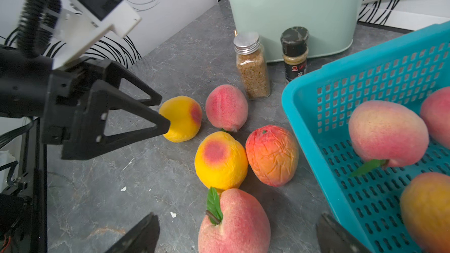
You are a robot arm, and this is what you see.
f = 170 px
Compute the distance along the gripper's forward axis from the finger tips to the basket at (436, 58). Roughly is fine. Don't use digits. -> Fifteen centimetres.
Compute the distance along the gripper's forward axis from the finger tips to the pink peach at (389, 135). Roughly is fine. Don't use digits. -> Eight centimetres.
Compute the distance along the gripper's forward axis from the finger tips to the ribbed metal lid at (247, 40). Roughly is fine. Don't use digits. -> Twenty-two centimetres.
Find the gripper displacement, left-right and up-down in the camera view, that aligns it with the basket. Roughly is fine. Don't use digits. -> Twenty-five centimetres to the right, four centimetres up.
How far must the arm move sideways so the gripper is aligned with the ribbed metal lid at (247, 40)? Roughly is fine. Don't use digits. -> One centimetre to the right.
